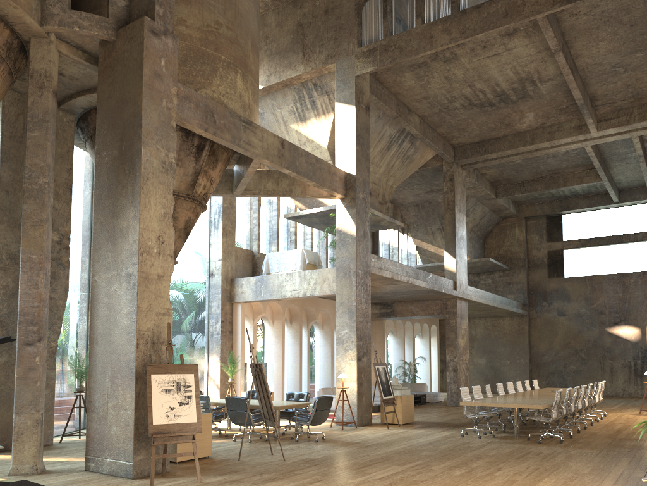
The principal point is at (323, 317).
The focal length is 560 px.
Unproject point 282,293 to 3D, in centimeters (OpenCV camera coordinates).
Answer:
(-115, -69, 1546)

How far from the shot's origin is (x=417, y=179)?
2214 cm

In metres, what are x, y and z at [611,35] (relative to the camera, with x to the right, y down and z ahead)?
(6.89, -6.77, 13.30)

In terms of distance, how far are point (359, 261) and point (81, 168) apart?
39.9 metres

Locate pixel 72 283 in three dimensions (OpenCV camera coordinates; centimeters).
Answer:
(-2034, -279, 4508)

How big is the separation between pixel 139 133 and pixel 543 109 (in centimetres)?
1382

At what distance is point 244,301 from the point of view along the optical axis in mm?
16234

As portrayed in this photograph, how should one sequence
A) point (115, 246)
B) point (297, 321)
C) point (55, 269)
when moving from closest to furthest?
point (115, 246), point (55, 269), point (297, 321)

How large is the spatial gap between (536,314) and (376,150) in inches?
547

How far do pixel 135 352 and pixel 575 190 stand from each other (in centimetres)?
2359

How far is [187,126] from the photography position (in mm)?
9765

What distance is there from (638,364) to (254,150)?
21.3m

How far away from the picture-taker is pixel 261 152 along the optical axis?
444 inches

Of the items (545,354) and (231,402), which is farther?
(545,354)

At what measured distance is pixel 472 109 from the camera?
17.2m

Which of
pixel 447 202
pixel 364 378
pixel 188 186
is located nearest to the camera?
pixel 188 186

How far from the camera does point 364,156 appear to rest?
14.3 metres

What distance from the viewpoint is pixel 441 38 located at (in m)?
12.8

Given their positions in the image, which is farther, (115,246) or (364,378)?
(364,378)

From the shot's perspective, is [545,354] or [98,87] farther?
[545,354]

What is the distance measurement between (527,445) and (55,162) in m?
10.3

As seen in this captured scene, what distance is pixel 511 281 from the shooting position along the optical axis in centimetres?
2783

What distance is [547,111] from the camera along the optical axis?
1737cm
